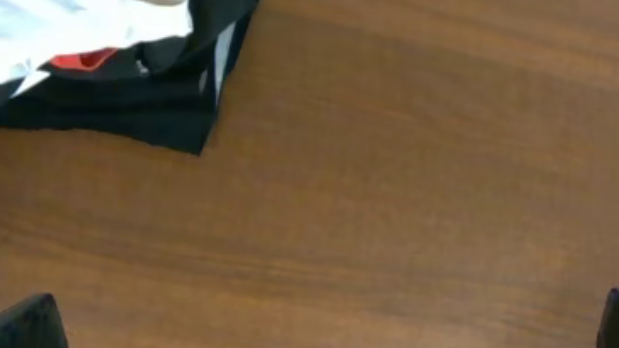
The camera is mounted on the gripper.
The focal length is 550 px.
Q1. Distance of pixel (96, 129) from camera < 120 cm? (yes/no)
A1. yes

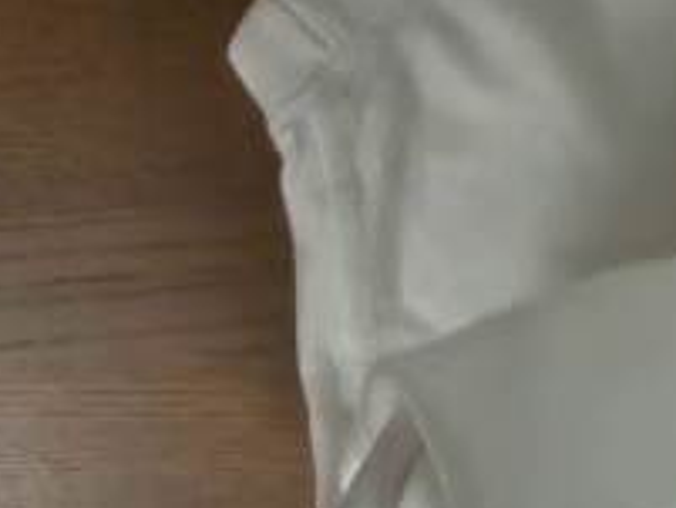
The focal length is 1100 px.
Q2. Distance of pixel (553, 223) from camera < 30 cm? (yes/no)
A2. yes

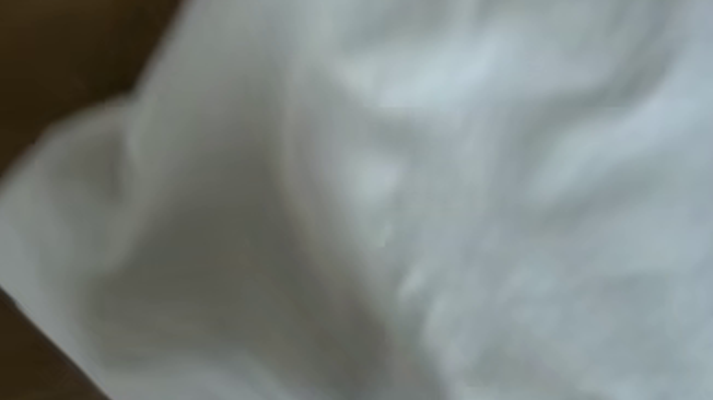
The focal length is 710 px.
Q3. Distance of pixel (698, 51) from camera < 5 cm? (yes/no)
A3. no

